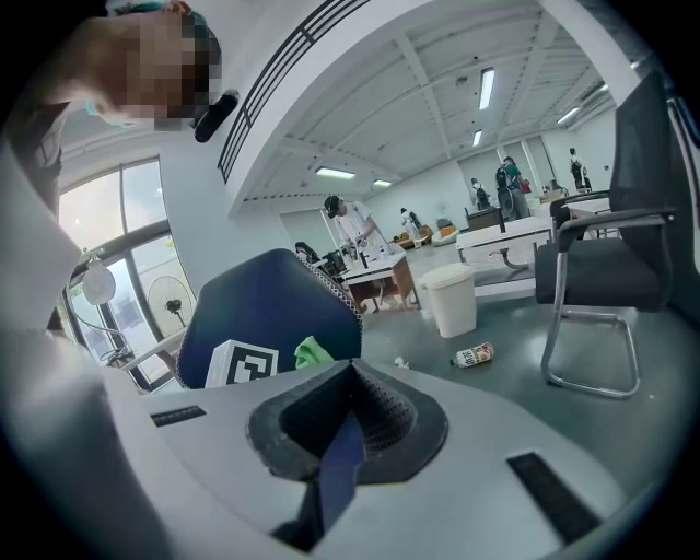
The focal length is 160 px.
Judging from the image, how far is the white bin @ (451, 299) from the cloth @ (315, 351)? ~858mm
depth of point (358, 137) ~2608mm
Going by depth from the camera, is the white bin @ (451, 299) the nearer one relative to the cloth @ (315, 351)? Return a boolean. False
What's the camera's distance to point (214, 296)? ~336mm
